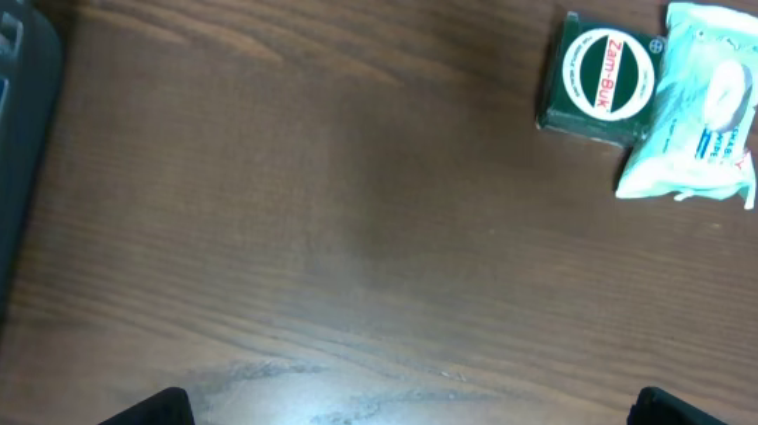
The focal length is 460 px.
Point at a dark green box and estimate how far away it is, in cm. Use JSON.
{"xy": [595, 105], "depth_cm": 26.5}
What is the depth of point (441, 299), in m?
0.281
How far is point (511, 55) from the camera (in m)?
0.293
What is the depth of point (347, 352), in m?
0.277
